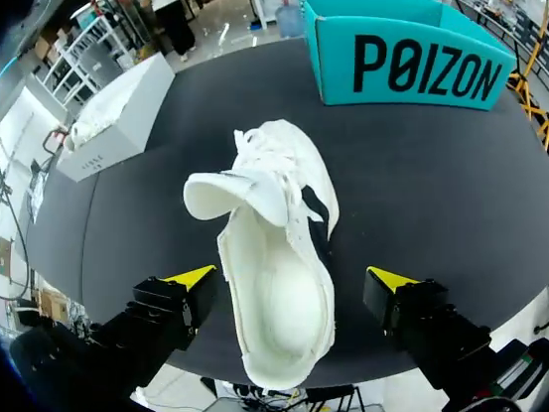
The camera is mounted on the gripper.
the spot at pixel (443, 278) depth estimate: 0.190 m
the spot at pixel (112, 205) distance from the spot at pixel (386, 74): 0.572 m
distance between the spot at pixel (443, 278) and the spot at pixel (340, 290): 0.139 m
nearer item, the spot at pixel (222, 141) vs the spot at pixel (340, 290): The spot at pixel (340, 290)
